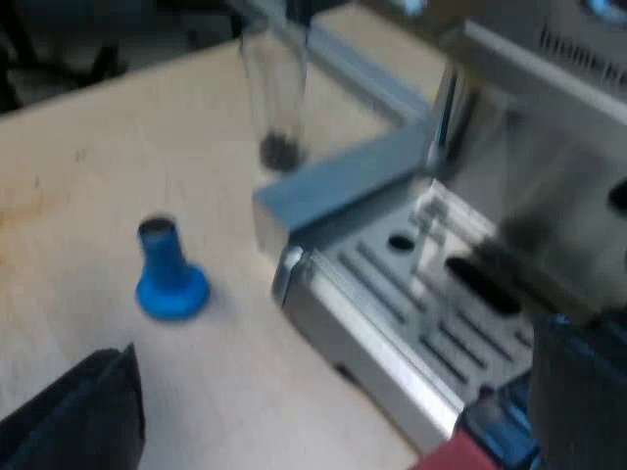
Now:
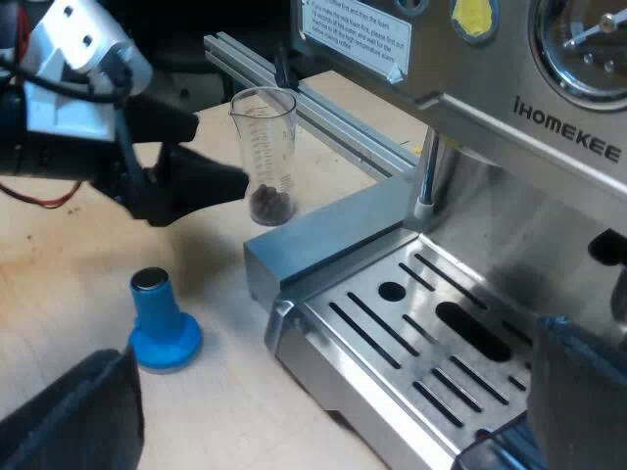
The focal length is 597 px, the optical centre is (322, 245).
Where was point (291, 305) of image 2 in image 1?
[298, 257]
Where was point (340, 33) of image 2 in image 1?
out of view
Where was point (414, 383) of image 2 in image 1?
[420, 339]
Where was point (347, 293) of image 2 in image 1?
[354, 246]
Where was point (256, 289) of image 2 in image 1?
[263, 241]
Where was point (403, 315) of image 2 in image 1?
[410, 270]
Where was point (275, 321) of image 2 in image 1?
[282, 275]
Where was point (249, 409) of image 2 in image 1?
[255, 361]
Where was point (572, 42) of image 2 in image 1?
out of view
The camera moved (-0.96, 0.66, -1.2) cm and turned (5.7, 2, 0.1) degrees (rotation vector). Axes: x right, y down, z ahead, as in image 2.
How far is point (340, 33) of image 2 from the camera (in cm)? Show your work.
In image 1: out of view, so can't triangulate
Depth by eye ≈ 25.1 cm
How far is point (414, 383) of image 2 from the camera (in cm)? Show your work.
In image 1: (420, 339)
Lens distortion: small
With the camera's turn undone = (420, 339) rotated by (-5.7, -2, -0.1) degrees = (401, 400)
Disparity in y = 400 − 383 = 17 px
Pixels from centre = 400 − 245 = 155 px
Depth = (focal length × move down − pixels from centre × move ahead) ÷ disparity = (597 × 0.66 − 155 × (-1.2)) ÷ 17 = (394.02 − (-186)) ÷ 17 = 580.02 ÷ 17 = 34.1 cm
